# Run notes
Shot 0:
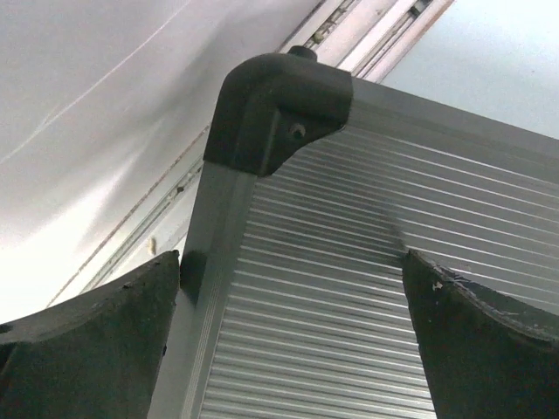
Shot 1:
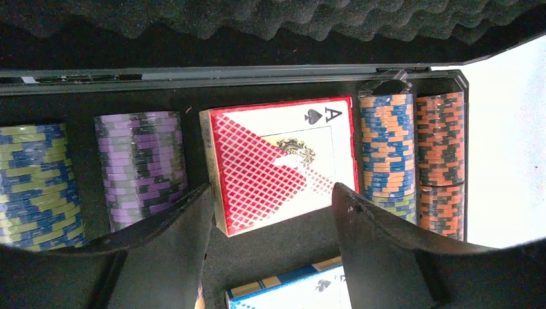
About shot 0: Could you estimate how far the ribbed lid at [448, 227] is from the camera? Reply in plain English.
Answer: Close to 15 centimetres.
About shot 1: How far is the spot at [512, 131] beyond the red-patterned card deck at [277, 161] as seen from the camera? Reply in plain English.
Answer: Something like 18 centimetres.
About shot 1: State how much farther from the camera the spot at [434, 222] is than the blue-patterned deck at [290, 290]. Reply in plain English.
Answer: Looks like 4 centimetres.
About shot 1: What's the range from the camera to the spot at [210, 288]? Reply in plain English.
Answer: Its depth is about 16 centimetres.
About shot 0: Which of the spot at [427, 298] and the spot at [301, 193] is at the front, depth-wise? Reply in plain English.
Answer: The nearer one is the spot at [427, 298].
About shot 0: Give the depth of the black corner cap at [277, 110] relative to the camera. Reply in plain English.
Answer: 14 centimetres from the camera.
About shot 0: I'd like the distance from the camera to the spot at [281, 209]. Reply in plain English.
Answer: Its depth is about 15 centimetres.
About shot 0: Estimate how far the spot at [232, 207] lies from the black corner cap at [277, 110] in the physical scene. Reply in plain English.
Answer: Somewhere around 4 centimetres.
